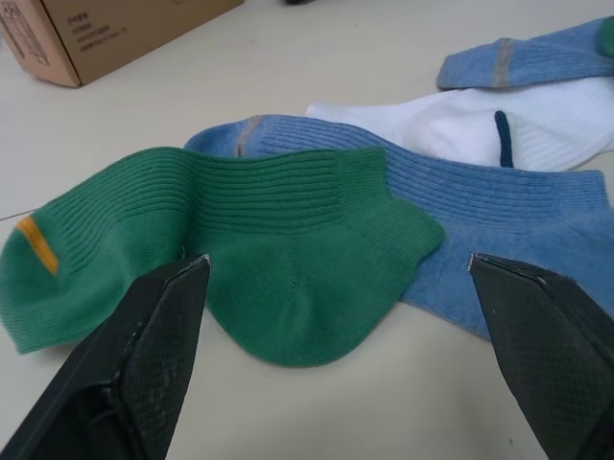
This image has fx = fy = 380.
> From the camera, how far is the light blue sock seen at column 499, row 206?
15.3 cm
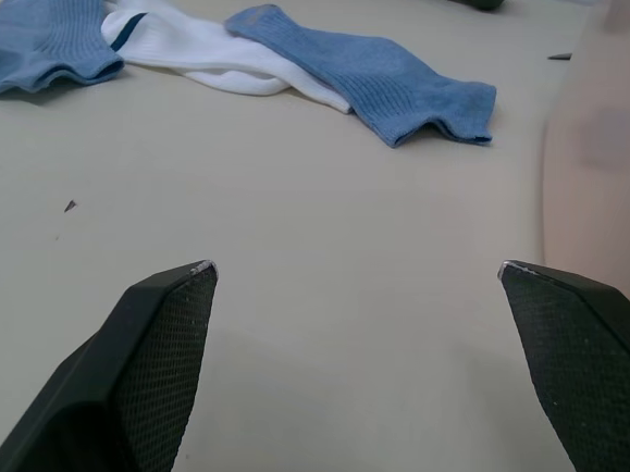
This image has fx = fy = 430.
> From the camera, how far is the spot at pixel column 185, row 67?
26.5 cm
